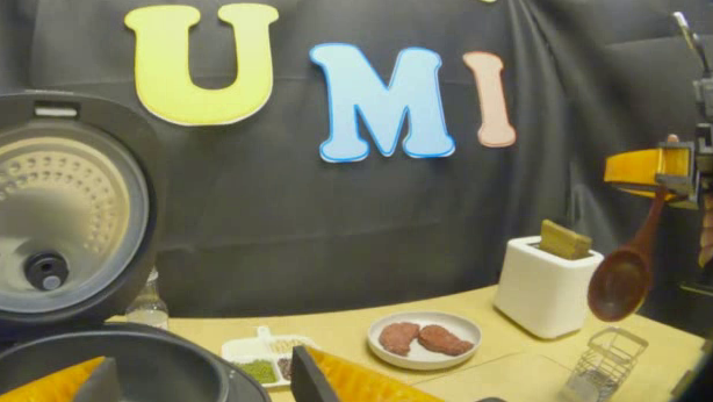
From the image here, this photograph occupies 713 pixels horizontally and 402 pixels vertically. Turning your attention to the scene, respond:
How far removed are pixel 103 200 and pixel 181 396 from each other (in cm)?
24.9

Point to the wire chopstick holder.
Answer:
[603,367]

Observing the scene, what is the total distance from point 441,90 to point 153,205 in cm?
86.5

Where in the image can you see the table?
[505,385]

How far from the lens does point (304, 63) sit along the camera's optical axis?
824mm

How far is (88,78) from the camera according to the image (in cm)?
59.8

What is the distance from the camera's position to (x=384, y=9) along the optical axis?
908mm

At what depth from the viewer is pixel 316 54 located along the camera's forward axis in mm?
828

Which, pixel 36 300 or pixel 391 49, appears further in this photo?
pixel 391 49

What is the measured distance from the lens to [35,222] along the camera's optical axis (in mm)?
232

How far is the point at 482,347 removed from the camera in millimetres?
637

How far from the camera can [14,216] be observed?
0.694 ft

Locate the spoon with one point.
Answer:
(624, 274)

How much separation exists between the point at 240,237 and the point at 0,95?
644 millimetres

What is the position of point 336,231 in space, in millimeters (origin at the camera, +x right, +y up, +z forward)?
(-46, -81, 873)

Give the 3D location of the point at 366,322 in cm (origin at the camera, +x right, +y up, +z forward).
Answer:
(3.9, -29.5, 78.1)

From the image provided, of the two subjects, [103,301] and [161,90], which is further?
[161,90]

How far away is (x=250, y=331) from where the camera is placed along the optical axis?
2.282 ft

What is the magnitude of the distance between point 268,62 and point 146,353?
0.72 m

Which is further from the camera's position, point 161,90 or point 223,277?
point 223,277
